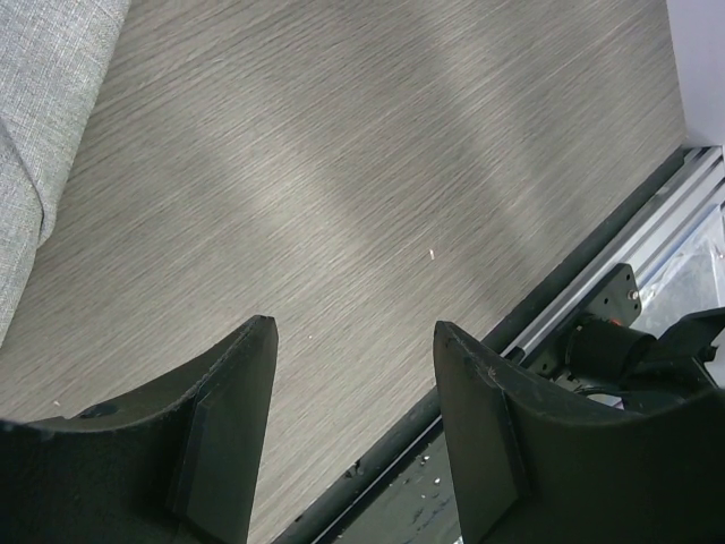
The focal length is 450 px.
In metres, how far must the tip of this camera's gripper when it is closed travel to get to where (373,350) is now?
0.18

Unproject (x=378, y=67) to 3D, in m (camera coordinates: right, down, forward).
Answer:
(0.010, -0.135, 0.289)

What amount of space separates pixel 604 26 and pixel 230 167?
356 millimetres

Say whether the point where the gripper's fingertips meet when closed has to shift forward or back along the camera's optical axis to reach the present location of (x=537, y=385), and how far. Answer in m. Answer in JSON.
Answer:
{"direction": "back", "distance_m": 0.063}

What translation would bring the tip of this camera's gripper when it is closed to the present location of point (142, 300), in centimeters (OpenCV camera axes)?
(-11.9, -0.4, 9.4)

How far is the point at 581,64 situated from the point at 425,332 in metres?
0.27

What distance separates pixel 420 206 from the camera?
325 millimetres

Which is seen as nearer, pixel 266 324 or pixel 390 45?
pixel 266 324

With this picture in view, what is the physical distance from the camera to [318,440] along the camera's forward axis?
1.036ft

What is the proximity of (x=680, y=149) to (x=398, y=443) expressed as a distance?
0.46 metres

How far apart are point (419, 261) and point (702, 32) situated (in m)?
0.40

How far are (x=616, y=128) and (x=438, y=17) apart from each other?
8.92 inches

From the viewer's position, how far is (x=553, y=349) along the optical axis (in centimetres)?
41.6

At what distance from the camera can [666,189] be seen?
489mm

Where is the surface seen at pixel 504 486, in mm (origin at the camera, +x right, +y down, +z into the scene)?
(24, 36, 76)

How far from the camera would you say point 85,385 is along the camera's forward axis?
23.6 cm

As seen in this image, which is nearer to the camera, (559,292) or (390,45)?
(390,45)

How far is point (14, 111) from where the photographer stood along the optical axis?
0.590 feet

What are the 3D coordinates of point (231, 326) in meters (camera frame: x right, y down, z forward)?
(-0.080, 0.032, 0.271)

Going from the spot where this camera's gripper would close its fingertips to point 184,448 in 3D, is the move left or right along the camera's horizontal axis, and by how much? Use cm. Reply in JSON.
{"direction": "left", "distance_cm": 2.6}

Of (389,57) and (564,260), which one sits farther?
(564,260)

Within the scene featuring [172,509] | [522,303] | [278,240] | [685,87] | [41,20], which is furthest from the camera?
[685,87]

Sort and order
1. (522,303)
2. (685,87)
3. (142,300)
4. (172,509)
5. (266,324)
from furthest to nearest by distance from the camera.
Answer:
(685,87), (522,303), (142,300), (266,324), (172,509)

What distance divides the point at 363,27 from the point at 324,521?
0.36 m

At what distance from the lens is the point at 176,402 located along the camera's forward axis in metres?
0.08

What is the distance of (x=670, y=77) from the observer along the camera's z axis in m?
0.45

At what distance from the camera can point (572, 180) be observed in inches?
15.88
